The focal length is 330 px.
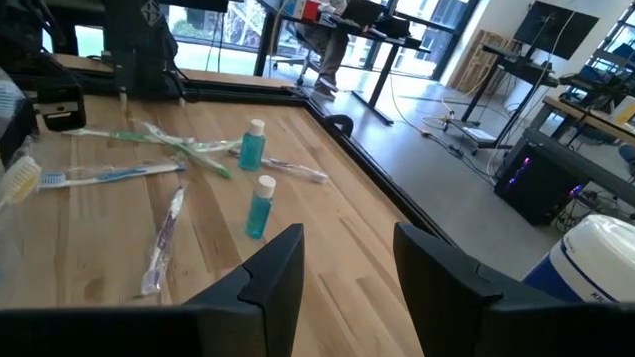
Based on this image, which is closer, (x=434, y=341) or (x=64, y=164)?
(x=434, y=341)

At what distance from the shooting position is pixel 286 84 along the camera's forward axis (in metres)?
0.926

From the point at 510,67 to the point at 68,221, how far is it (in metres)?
3.765

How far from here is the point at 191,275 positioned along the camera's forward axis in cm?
36.8

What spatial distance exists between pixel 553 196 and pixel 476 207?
23.49 inches

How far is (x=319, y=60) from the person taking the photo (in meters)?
3.489

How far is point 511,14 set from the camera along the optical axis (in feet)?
16.291

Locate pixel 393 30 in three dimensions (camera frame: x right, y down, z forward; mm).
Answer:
(706, -1373, 2971)

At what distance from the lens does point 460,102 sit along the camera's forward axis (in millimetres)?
4970

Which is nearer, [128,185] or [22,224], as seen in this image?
[22,224]

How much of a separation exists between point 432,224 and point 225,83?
0.574 m

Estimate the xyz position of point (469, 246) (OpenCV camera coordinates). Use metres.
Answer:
(0.988, 0.442, 2.071)

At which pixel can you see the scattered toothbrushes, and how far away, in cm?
(128,174), 46.3 cm

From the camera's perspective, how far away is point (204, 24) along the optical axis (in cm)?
341.7

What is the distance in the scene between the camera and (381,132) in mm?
3182

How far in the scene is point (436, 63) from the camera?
5.403m

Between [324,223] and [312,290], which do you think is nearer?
[312,290]

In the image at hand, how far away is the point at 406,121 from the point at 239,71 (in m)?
1.869
